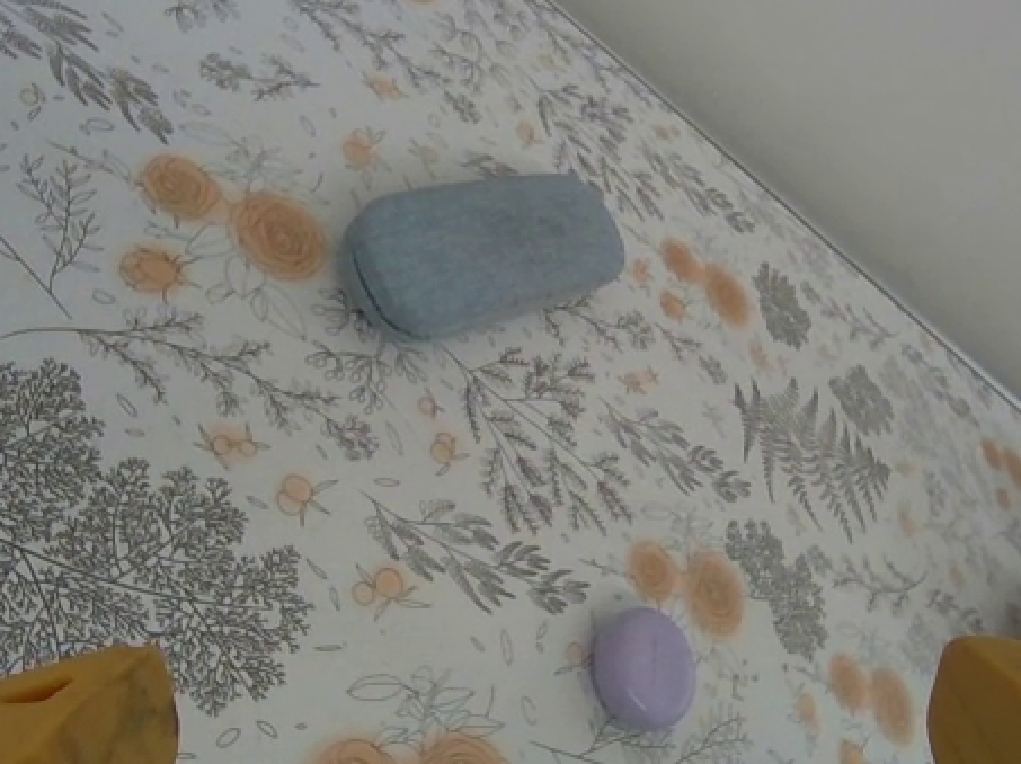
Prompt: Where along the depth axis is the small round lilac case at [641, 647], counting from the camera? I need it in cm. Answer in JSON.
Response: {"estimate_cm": 36.1}

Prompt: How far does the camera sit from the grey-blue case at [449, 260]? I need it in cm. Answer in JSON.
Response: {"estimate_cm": 35.9}

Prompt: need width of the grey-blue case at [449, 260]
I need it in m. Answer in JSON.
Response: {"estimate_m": 0.061}

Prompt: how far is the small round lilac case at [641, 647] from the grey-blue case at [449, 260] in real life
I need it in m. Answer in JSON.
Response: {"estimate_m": 0.176}

